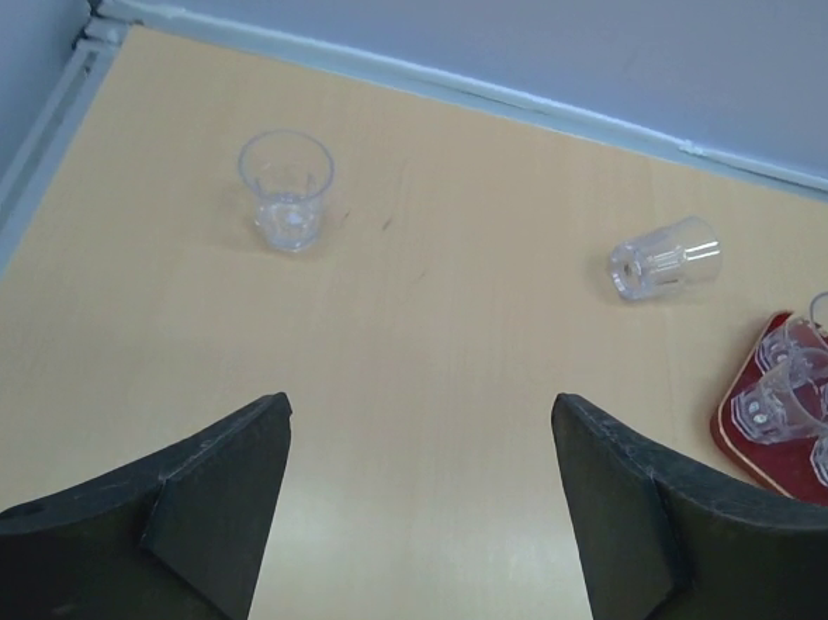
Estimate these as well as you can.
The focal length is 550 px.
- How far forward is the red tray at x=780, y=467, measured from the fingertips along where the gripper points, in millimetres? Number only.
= 117
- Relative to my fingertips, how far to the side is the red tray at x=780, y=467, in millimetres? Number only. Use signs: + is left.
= -279
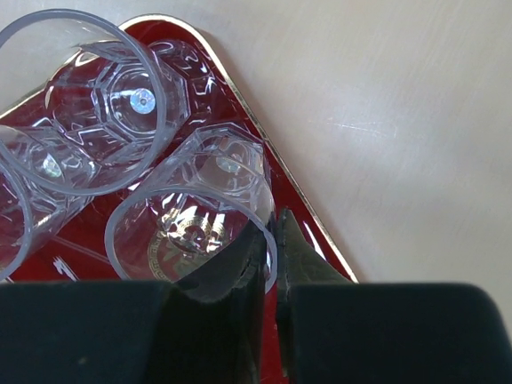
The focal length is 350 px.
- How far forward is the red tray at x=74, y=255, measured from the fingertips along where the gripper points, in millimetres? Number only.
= 14
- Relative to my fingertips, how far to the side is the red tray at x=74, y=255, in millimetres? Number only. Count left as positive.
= +120
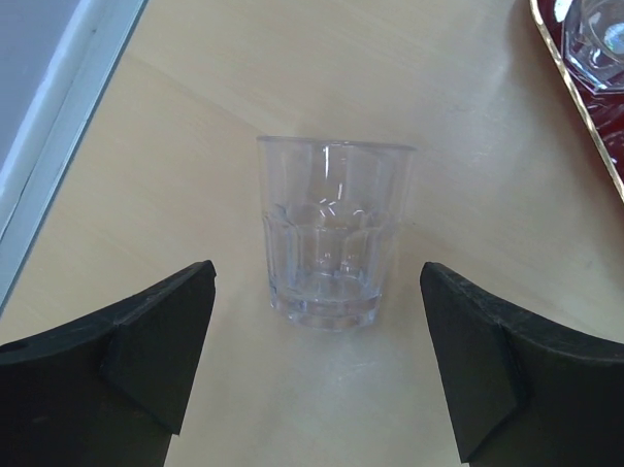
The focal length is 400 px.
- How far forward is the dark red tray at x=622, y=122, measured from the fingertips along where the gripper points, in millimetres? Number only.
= 48
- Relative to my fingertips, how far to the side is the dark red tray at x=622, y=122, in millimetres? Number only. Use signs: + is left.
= -120
